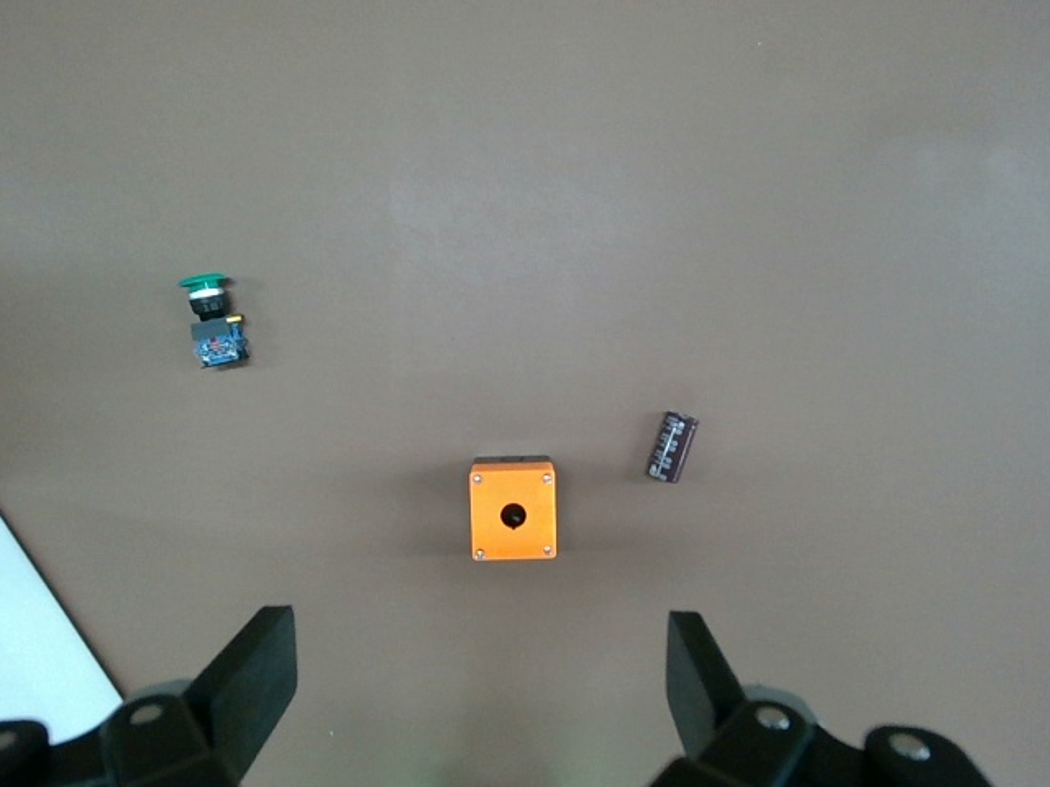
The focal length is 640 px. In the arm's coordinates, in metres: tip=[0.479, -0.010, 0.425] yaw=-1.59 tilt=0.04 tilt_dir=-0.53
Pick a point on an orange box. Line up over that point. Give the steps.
Orange box: at (512, 487)
Where the gripper would land: (505, 421)
Offset right in the image ≈ 0.007 m
Offset up in the image ≈ -0.049 m
Image right, in the arm's axes = (cos(yaw), sin(yaw)) = (cos(-1.59), sin(-1.59)) = (-0.019, -1.000)
Image up, in the arm's axes = (-sin(yaw), cos(yaw)) = (1.000, -0.019)
Move = offset right × image right + offset up × image up = 0.007 × (-0.019, -1.000) + (-0.049) × (1.000, -0.019) = (-0.049, -0.006) m
New position = tip + move = (0.479, -0.010) + (-0.049, -0.006) = (0.430, -0.016) m
Distance to move = √((-0.049)² + (-0.006)²) = 0.049 m
Lined up to begin with (within 0.02 m)? 0.049 ≥ 0.02, so no
